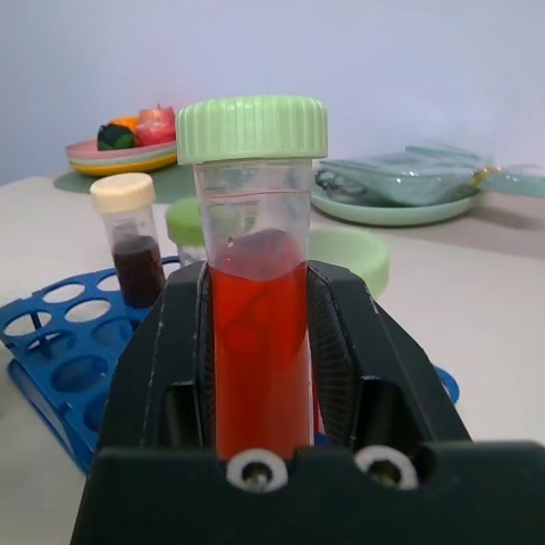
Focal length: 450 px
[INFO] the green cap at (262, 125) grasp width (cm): 1.2
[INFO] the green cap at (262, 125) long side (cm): 3.1
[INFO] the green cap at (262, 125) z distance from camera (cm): 8.7
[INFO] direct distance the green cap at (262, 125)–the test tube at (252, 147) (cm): 0.5
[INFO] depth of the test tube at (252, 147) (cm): 8.7
